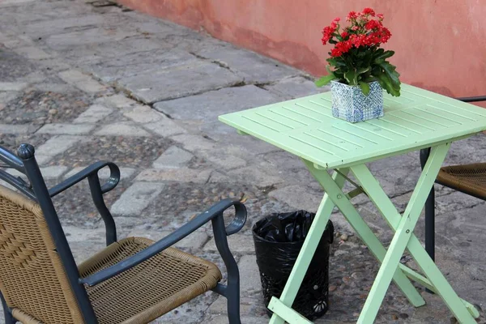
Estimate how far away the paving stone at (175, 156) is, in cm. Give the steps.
Edge pixels: (158, 157), (193, 157)
True span ≈ 20.6 cm
Span in pixels = 193 − 158 = 35 px
Focal length ≈ 800 px
Distance = focal length × true span ÷ span in pixels = 800 × 20.6 ÷ 35 = 470.9 cm
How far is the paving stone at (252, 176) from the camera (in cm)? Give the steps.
Edge pixels: (227, 172), (282, 181)
True span ≈ 30.8 cm
Span in pixels = √((282 − 227)² + (181 − 172)²) = 56 px
Distance = focal length × true span ÷ span in pixels = 800 × 30.8 ÷ 56 = 440.0 cm
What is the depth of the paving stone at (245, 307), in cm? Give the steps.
Edge pixels: (209, 306), (264, 307)
True span ≈ 21.6 cm
Span in pixels = √((264 − 209)² + (307 − 306)²) = 55 px
Distance = focal length × true span ÷ span in pixels = 800 × 21.6 ÷ 55 = 314.2 cm
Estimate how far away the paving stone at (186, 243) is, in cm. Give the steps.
Edge pixels: (128, 235), (209, 237)
True span ≈ 38.2 cm
Span in pixels = √((209 − 128)² + (237 − 235)²) = 81 px
Distance = focal length × true span ÷ span in pixels = 800 × 38.2 ÷ 81 = 377.3 cm
